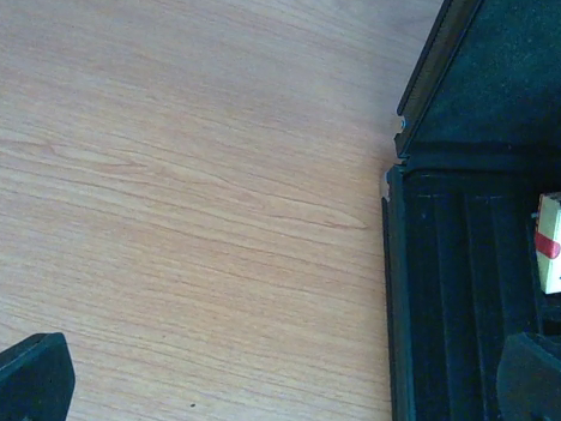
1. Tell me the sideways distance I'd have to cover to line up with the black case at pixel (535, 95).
right by 146 mm
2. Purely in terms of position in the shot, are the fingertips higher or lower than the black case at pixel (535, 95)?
lower
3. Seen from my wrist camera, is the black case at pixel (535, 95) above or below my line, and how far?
up by 9 mm
